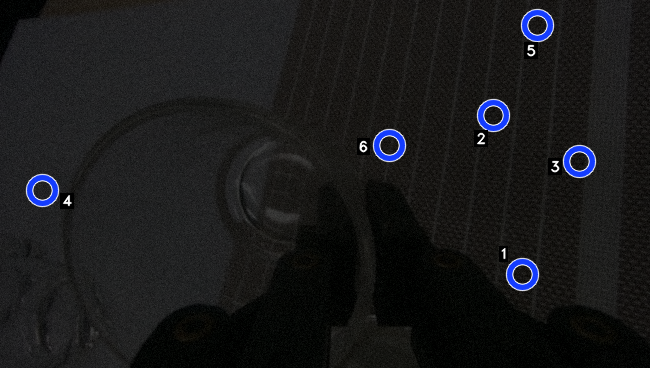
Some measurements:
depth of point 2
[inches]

Maybe 5.6 inches.

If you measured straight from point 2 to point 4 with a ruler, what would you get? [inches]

About 13.4 inches.

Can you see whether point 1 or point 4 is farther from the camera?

Point 4 is the farther one.

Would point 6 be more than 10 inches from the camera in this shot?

No.

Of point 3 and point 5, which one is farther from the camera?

Looks like point 5.

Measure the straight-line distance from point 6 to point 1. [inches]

Close to 3.0 inches.

